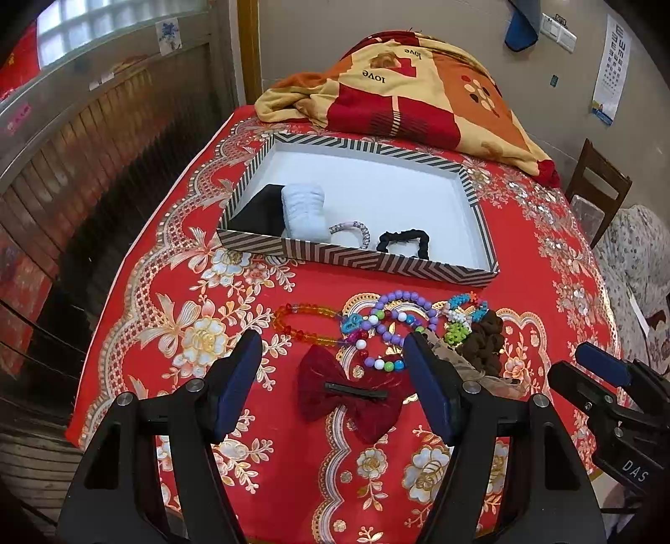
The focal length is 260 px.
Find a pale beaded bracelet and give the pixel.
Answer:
(354, 230)

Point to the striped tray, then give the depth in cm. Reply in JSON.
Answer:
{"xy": [360, 257], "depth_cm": 26.7}

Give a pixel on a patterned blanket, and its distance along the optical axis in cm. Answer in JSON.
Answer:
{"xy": [411, 101], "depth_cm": 44.3}

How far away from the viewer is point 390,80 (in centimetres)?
45.4

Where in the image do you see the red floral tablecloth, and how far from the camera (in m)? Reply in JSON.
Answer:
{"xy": [168, 293], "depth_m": 0.256}

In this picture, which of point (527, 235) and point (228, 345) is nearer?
point (228, 345)

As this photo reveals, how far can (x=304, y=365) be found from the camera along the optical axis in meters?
0.22

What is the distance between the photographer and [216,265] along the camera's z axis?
279 millimetres

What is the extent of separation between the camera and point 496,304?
0.898ft

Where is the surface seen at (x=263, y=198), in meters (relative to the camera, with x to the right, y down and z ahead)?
(-0.076, -0.084, 0.273)

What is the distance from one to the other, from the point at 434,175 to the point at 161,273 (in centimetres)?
44.1

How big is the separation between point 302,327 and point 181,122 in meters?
0.56

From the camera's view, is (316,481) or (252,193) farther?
(252,193)

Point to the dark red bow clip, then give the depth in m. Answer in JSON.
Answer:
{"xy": [356, 393], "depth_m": 0.201}

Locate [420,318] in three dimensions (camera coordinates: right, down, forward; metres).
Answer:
(0.094, 0.047, 0.259)

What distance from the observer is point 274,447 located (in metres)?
0.19

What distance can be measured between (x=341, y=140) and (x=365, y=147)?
4.1 cm

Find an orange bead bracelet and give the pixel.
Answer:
(302,324)

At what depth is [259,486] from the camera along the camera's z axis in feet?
0.54

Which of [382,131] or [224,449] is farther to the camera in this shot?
[382,131]

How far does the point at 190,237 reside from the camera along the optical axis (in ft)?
0.98

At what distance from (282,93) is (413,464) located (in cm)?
66.0

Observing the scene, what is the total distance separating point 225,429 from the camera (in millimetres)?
66
